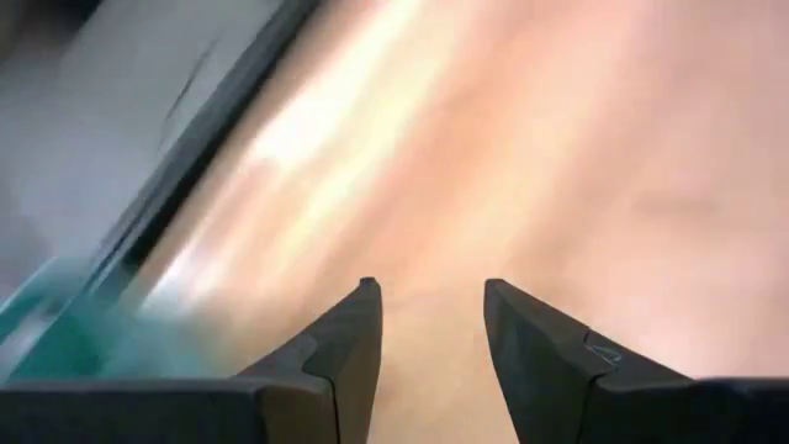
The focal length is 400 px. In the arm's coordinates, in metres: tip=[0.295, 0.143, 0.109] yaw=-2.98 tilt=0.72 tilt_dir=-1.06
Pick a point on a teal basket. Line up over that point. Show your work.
Teal basket: pixel (51, 348)
Where the gripper would land: (480, 326)
Offset right in the image ~ -0.258 m
Offset up in the image ~ -0.010 m
Image right, in the arm's axes = (cos(yaw), sin(yaw)) = (cos(-2.98), sin(-2.98)) = (-0.987, -0.161)
Image up, in the arm's axes = (-sin(yaw), cos(yaw)) = (0.161, -0.987)
Move = offset right * image right + offset up * image up = -0.258 * (-0.987, -0.161) + (-0.010) * (0.161, -0.987) = (0.253, 0.051) m
New position = tip + move = (0.295, 0.143) + (0.253, 0.051) = (0.548, 0.194) m
Distance to move = sqrt(0.253**2 + 0.051**2) = 0.258 m
Lined up to begin with (within 0.02 m)? 0.258 >= 0.02, so no
